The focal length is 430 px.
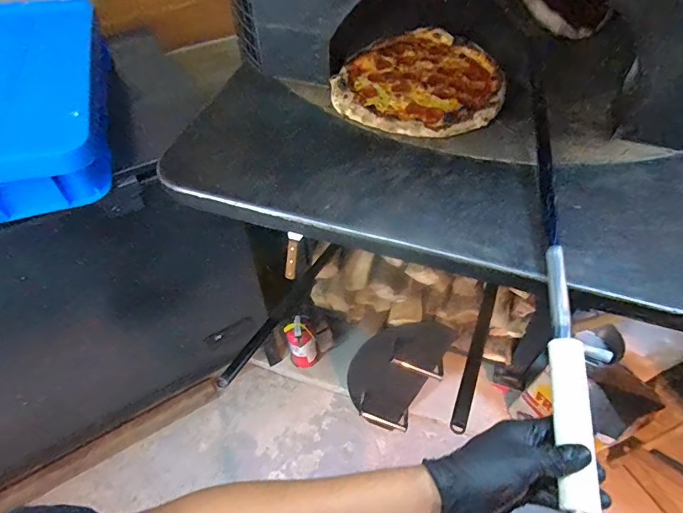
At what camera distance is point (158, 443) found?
4.912ft

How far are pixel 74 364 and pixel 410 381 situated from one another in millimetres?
987

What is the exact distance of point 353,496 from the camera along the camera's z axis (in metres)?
0.38

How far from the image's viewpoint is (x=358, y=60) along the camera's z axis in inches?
30.70

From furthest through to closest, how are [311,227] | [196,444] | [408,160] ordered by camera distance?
[196,444]
[408,160]
[311,227]

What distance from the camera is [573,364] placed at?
43.4 cm

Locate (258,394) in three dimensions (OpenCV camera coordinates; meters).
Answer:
(-0.305, 0.509, 1.606)

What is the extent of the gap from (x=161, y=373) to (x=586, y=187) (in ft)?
3.92

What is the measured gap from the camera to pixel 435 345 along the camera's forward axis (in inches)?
52.36

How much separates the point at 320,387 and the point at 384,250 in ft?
3.81

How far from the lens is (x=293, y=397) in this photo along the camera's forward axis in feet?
5.26

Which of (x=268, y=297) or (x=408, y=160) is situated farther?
(x=268, y=297)

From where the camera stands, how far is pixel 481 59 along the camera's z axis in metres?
0.78

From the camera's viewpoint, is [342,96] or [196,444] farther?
[196,444]

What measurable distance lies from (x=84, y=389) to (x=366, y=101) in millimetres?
1083

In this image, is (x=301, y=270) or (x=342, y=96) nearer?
(x=342, y=96)

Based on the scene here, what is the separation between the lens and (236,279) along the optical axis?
1.25 m

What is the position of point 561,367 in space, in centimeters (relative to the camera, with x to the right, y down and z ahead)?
(22.2, 11.2, 43.8)

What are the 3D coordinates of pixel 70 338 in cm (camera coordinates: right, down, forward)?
(-67.8, 20.4, 108.8)

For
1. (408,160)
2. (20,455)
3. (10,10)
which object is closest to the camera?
(408,160)

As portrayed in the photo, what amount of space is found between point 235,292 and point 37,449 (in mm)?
674

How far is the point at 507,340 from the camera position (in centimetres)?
130.4

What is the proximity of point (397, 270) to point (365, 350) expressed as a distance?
14.81 inches
